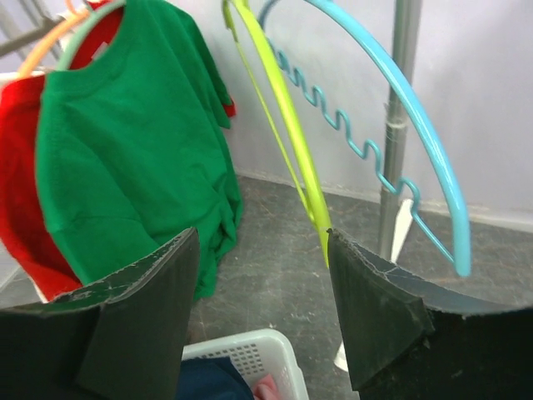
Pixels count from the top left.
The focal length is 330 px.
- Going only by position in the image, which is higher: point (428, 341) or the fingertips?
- the fingertips
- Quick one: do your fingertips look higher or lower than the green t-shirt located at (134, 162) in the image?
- lower
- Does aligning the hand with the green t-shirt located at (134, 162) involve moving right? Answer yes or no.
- no
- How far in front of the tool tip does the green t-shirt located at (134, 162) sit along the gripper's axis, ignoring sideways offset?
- 20.7 cm
